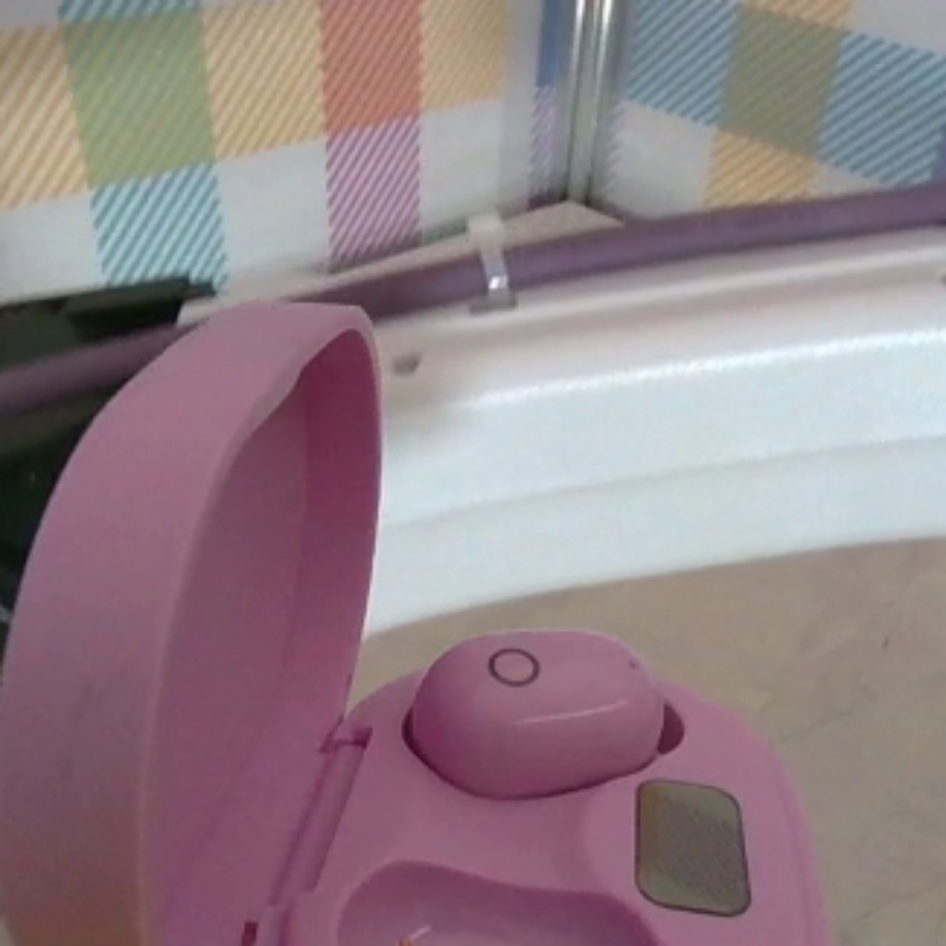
Prompt: With respect to the lid, where is the small purple earbud in depth from the camera: closer or farther?
Response: farther

Prompt: What 3D move in camera directions (left/right, up/down, forward/back) takes the lid located at (199, 452) to the position of the pink charging case located at (516, 886)?
Response: right by 1.6 cm, then down by 2.8 cm, then forward by 2.3 cm

Prompt: Answer right or left: where is the lid relative to the small purple earbud in the photo?
Response: left

Prompt: To head to the small purple earbud, should the lid move down or up in the image?
Response: down

